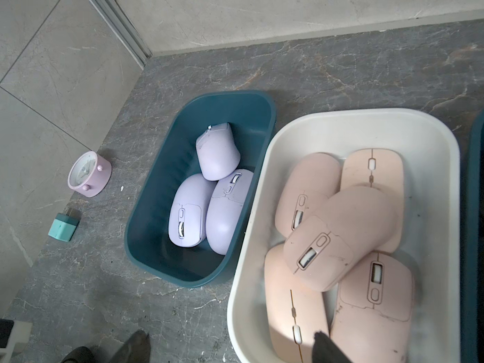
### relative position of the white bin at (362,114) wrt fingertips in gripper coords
Travel 126mm to the right, 63mm up and 183mm forward.

